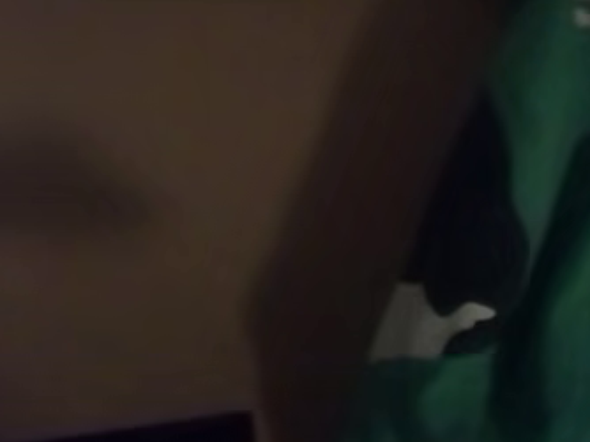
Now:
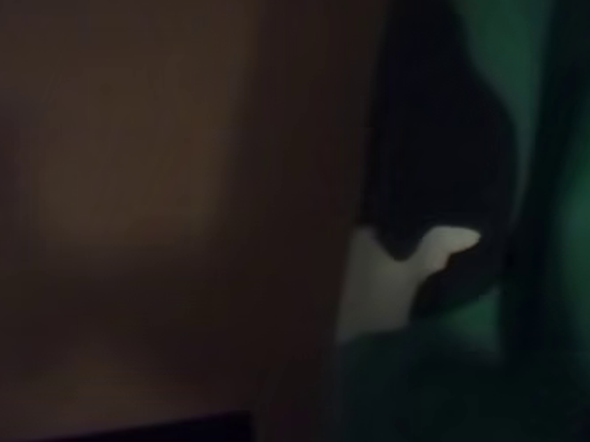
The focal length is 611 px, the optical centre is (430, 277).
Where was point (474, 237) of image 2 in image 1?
[492, 313]
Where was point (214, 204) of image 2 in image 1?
[277, 228]
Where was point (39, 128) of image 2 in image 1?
[125, 117]
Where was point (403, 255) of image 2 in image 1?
[444, 313]
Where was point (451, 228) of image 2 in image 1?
[479, 305]
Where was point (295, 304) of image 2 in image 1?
[328, 319]
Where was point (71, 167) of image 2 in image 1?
[152, 161]
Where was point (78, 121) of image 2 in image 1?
[165, 124]
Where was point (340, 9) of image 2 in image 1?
[404, 105]
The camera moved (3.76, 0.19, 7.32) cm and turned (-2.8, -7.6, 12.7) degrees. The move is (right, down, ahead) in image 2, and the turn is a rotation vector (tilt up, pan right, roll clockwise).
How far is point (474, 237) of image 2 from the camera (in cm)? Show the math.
In image 1: (492, 313)
Lens distortion: small
With the camera's turn undone = (492, 313) rotated by (2.8, 7.6, -12.7) degrees = (578, 260)
Disparity in x = 578 − 474 = 104 px
Pixels from centre = 578 − 430 = 148 px
Depth = (focal length × move right − pixels from centre × move ahead) ÷ disparity = (611 × 3.76 − 148 × 7.32) ÷ 104 = (2297.36 − 1083.36) ÷ 104 = 1214 ÷ 104 = 11.7 cm
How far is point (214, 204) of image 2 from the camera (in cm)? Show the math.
In image 1: (277, 228)
Lens distortion: too large to triangulate
Estimated depth ≈ 20.3 cm
